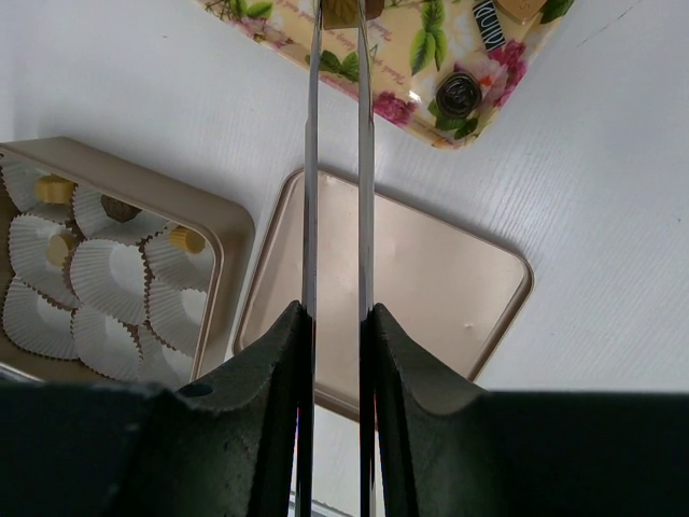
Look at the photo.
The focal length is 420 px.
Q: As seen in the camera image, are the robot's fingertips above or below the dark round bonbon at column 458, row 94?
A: Below
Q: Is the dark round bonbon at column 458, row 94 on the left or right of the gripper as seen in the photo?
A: Right
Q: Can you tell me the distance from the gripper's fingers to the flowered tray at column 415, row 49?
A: ~18.2 centimetres
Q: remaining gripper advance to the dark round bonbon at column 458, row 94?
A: ~14.9 centimetres
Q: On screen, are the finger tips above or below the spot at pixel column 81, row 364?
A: Above
